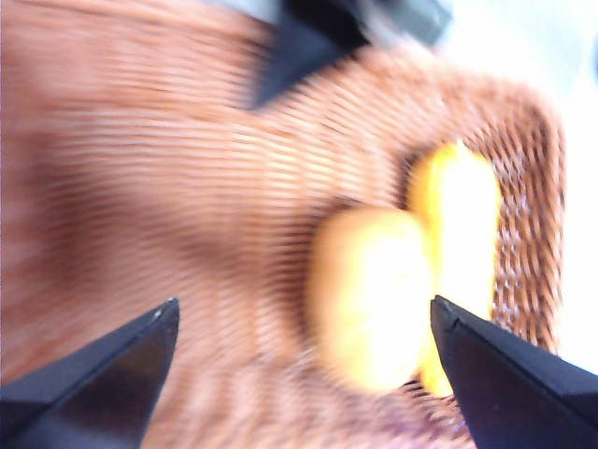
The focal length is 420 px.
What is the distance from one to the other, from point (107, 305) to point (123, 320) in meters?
0.010

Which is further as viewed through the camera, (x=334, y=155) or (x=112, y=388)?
(x=334, y=155)

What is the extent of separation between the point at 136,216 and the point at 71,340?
0.062 metres

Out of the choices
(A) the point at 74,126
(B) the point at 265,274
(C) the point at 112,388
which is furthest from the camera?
(B) the point at 265,274

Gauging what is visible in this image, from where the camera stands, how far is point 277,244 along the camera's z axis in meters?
0.225

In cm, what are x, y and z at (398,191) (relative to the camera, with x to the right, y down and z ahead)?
(5.3, -2.0, 24.4)

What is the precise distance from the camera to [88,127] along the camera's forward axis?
7.70 inches

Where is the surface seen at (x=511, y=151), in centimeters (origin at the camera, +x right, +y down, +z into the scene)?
(11.7, -4.2, 24.3)

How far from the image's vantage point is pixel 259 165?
0.219 m

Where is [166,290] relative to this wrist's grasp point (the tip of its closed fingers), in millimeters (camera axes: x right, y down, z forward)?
(-67, 5, 74)

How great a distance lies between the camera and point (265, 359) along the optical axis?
0.727ft

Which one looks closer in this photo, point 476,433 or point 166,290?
point 476,433

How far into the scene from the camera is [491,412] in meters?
0.091

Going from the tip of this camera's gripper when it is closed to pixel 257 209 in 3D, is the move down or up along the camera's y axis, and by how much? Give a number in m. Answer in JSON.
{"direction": "up", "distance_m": 0.035}

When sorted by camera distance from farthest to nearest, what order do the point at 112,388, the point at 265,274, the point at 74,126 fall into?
the point at 265,274, the point at 74,126, the point at 112,388

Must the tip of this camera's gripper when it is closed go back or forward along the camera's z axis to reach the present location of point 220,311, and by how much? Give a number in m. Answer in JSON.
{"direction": "forward", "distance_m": 0.082}

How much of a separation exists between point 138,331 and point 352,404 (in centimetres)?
15.7

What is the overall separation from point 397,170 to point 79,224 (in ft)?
0.546

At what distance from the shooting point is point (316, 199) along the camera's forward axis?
0.230m

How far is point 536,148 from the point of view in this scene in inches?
9.28

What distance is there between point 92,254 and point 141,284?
1.02 inches

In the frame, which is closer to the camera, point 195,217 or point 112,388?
point 112,388

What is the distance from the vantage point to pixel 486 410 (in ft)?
0.307

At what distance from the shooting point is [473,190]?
0.228m

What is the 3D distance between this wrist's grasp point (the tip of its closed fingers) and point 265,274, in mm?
93

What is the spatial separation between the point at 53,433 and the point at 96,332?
0.449ft

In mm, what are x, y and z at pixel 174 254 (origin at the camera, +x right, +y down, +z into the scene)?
(-65, 15, 208)
